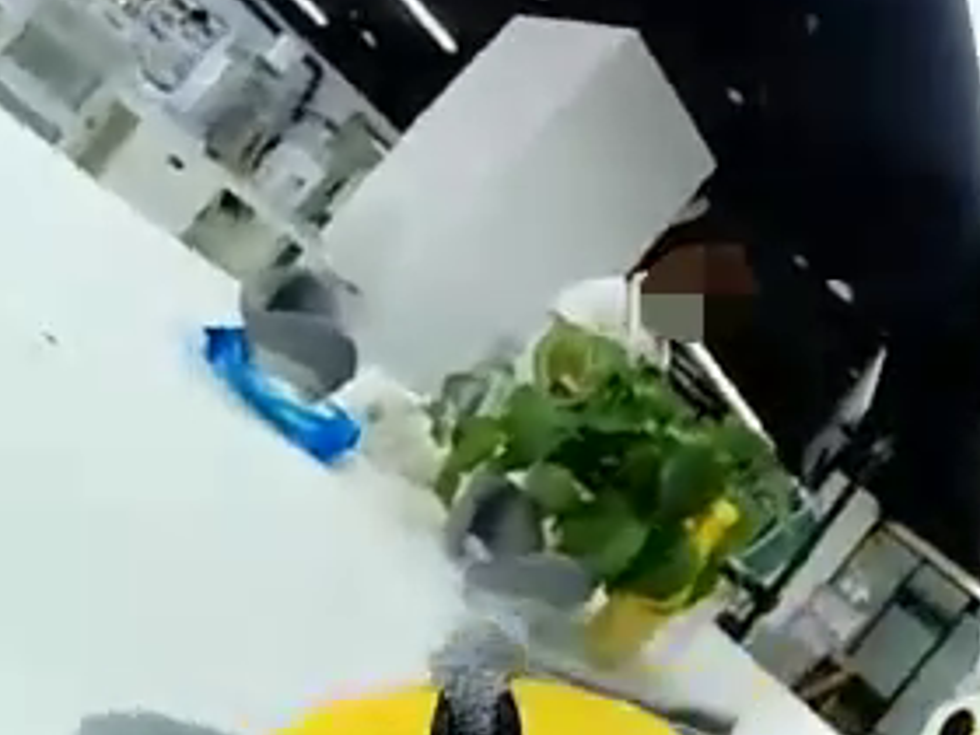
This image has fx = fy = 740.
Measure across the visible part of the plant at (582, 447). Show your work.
Actual span ≈ 36.4 cm
Endpoints: (455, 378), (750, 539)
Apparent span = √((750 − 455)² + (539 − 378)²) = 336 px
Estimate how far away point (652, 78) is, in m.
3.681
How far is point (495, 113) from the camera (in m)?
3.780
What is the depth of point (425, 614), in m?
0.514
